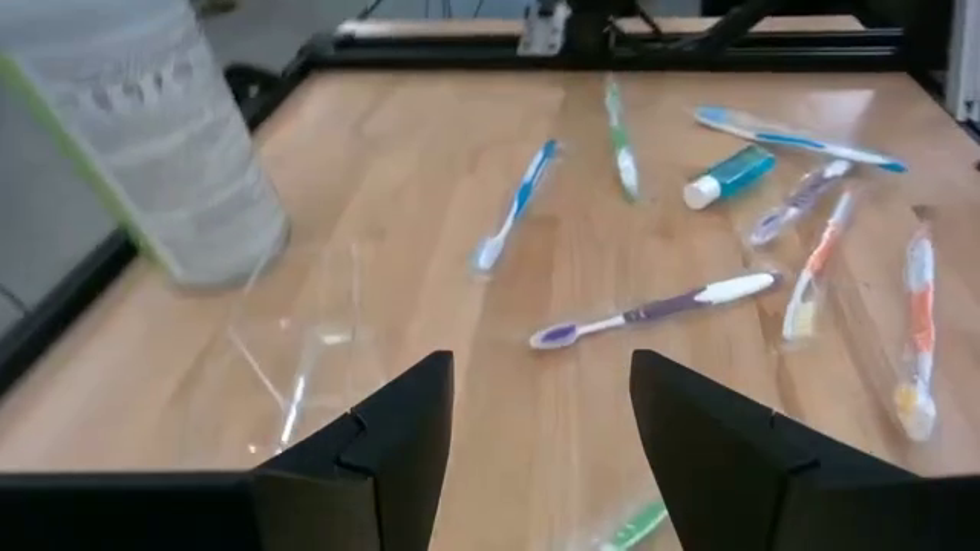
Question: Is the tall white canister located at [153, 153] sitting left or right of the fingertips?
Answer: Easy: left.

